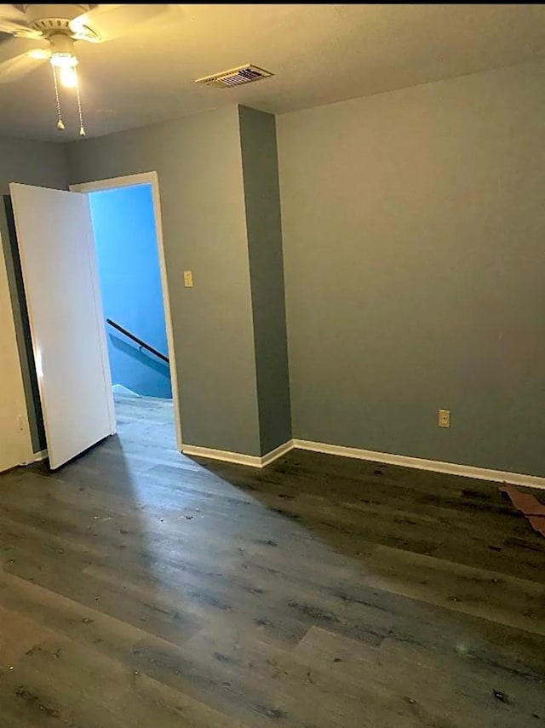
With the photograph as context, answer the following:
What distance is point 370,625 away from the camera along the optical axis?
7.11 feet

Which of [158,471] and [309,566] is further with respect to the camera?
[158,471]

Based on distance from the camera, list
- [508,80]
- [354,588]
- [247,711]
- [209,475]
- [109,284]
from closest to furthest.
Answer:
[247,711], [354,588], [508,80], [209,475], [109,284]

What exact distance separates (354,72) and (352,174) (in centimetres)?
71

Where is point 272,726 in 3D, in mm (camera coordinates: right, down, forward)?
(1, 1095, 1729)

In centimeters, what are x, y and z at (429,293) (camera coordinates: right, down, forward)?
(93, -42, 338)

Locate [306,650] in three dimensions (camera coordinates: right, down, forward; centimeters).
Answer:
(12, 103, 206)

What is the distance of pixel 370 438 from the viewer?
12.4ft

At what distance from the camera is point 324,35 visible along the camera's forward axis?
7.64ft

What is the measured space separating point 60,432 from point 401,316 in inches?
96.3

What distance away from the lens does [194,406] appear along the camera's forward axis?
13.3ft

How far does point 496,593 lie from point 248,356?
2000 millimetres

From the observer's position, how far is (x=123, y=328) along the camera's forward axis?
6.22 metres

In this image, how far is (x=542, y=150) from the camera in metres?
2.93

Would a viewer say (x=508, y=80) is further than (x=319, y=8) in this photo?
Yes

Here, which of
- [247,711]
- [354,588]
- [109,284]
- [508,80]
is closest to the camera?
[247,711]

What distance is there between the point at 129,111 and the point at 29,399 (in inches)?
83.1

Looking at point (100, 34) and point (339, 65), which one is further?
point (339, 65)

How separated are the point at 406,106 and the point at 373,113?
0.66ft

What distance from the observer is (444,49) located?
260 cm

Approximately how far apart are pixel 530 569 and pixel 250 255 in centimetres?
228

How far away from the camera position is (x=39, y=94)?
2.92 m

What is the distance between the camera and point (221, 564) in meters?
2.65
